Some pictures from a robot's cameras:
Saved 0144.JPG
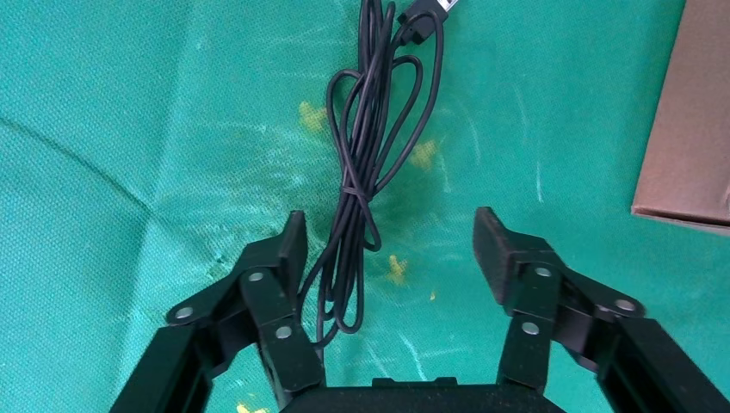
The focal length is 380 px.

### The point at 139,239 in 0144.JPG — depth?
approx. 15.0cm

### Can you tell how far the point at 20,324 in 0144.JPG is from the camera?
approx. 14.4cm

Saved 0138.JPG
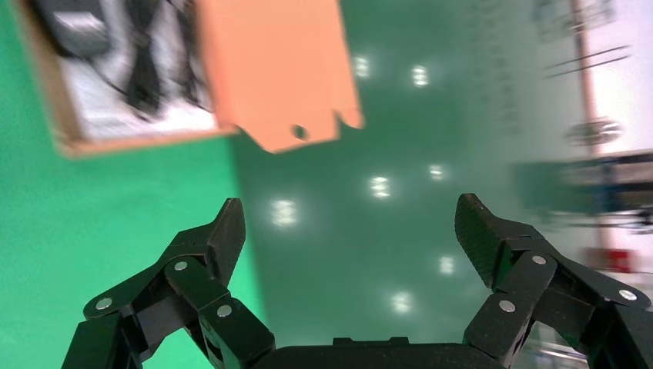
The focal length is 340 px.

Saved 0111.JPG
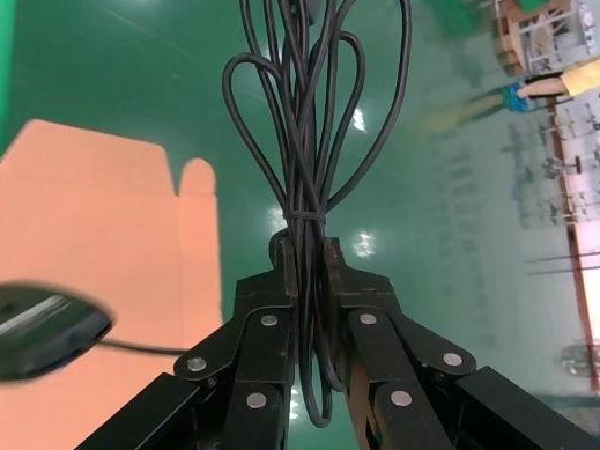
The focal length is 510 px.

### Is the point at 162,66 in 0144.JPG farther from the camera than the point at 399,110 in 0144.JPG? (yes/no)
no

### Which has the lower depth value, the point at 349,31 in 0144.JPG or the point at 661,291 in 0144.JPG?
the point at 349,31 in 0144.JPG

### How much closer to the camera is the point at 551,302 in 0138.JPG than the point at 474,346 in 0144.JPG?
10.6cm

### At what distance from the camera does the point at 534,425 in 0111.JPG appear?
approx. 8.3cm

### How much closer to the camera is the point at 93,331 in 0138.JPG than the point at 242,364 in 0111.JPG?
2.0cm

